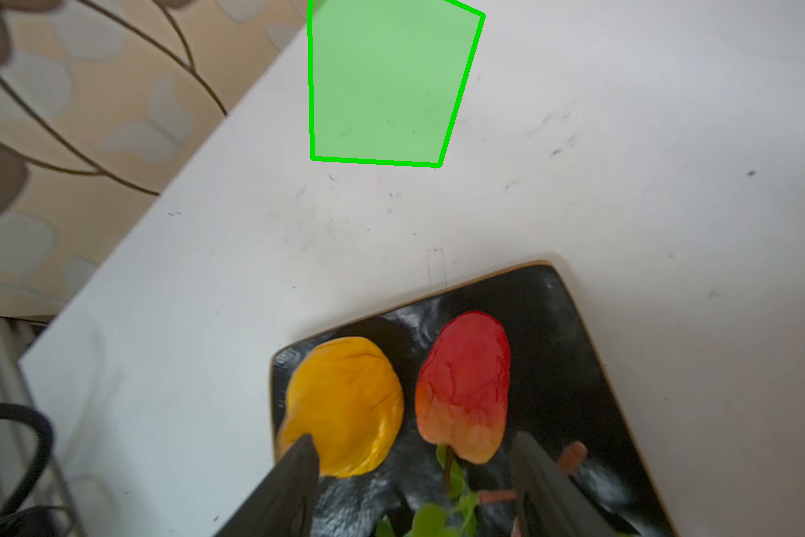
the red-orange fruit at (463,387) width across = 1.8 inches
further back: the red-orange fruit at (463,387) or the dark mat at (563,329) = the dark mat
